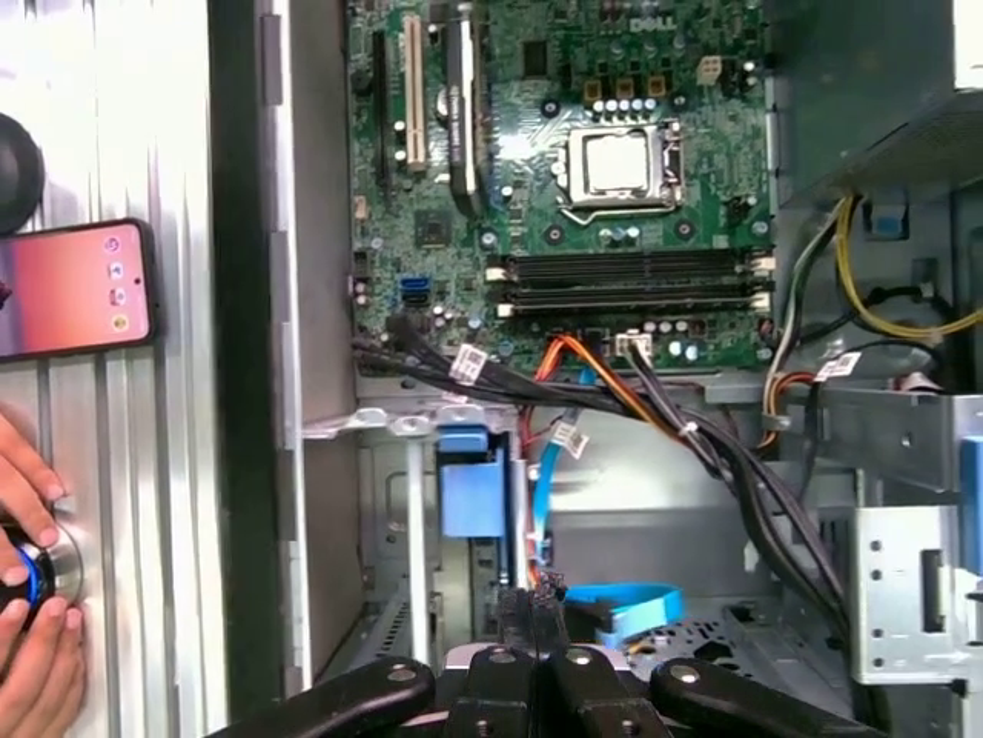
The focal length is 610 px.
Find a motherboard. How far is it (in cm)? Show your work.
Location: (561, 154)
Edge pixels: (352, 185), (768, 185)
Size in the image = 768 − 352 = 416 px
True size ≈ 24.3 cm
Distance = focal length × true size ÷ size in the image = 610 × 24.3 ÷ 416 = 35.6 cm
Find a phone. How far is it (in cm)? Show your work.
Location: (77, 285)
Edge pixels: (68, 228), (82, 350)
Size in the image = √((82 − 68)² + (350 − 228)²) = 123 px
True size ≈ 7.7 cm
Distance = focal length × true size ÷ size in the image = 610 × 7.7 ÷ 123 = 38.2 cm
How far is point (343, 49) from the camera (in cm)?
35.9
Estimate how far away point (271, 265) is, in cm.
20.9
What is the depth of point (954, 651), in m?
0.205
